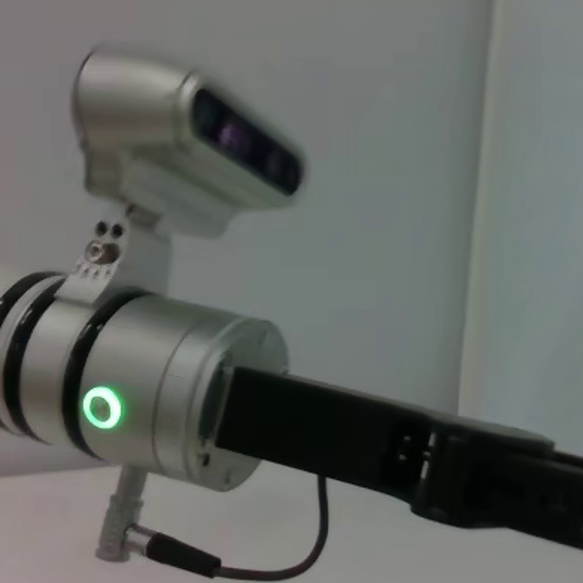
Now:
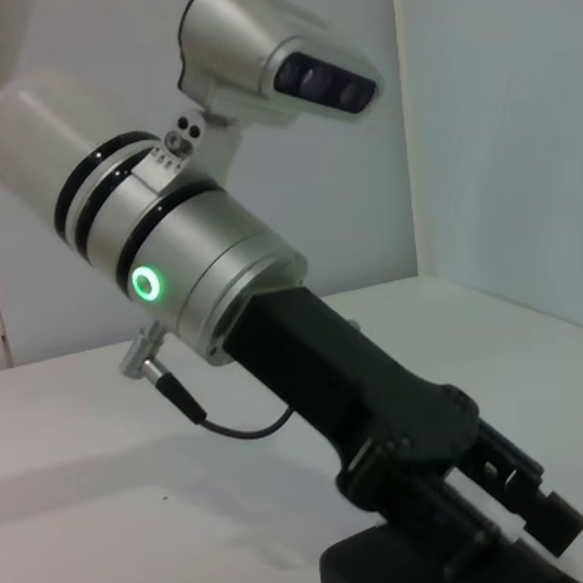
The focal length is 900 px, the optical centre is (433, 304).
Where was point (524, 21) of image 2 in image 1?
out of view
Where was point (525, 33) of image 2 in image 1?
out of view
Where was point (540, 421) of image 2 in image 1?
out of view
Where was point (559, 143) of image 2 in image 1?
out of view
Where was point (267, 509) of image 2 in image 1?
out of view
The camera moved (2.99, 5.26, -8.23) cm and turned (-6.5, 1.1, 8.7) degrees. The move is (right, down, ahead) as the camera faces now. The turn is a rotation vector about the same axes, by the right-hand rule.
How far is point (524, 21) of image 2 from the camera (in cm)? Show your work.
Same point in image 1: out of view, so can't triangulate
Estimated depth ≈ 67.4 cm
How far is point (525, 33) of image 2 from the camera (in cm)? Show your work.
Same point in image 1: out of view, so can't triangulate
Estimated depth ≈ 67.5 cm
